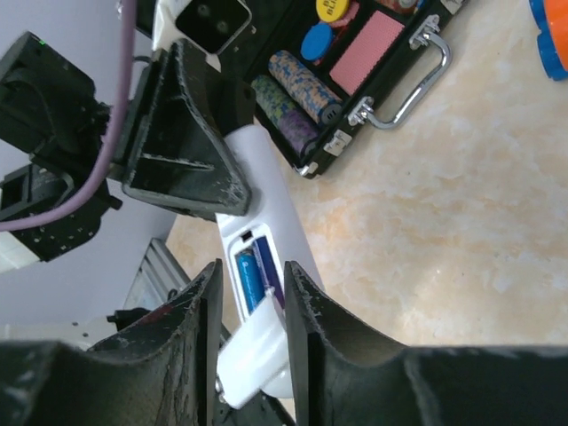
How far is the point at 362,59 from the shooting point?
1.466ft

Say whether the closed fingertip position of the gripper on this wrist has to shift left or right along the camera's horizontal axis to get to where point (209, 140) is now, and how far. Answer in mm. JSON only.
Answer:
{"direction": "left", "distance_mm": 30}

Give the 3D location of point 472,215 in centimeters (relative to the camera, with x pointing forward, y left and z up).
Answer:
(34.3, -16.5, -0.2)

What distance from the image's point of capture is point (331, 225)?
0.455 m

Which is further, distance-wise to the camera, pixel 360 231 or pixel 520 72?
pixel 360 231

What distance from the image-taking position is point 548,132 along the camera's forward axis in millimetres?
316

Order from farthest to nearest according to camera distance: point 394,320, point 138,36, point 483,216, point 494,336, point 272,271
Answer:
point 138,36 > point 394,320 > point 483,216 > point 494,336 > point 272,271

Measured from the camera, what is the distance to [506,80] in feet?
1.145

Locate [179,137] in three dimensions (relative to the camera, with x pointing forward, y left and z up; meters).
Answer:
(0.221, 0.061, 0.044)

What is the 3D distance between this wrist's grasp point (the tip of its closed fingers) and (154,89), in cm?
14.7

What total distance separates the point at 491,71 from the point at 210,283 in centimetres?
35.9

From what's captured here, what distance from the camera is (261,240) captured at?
0.601 ft

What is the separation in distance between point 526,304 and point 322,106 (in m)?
0.278

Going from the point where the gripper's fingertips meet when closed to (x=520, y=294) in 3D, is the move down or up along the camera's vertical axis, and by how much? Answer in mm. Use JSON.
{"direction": "down", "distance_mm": 41}

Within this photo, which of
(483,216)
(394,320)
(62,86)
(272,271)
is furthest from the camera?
(394,320)

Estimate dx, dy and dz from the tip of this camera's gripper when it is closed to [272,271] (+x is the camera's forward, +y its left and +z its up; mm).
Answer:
(29, -7, -5)

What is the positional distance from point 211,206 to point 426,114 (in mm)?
290

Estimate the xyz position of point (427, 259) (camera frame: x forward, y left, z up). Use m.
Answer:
(0.363, -0.133, -0.043)

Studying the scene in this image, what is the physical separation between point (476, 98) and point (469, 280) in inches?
6.67

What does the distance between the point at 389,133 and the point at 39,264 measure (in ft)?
2.115

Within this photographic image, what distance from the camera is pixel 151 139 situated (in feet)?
0.724

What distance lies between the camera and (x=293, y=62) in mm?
510

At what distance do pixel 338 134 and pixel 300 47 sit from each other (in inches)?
7.06

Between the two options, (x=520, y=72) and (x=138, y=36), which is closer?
(x=520, y=72)

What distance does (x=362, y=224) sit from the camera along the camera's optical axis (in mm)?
424

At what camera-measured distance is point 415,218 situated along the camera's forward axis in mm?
381

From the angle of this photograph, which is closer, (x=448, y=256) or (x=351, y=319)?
(x=351, y=319)
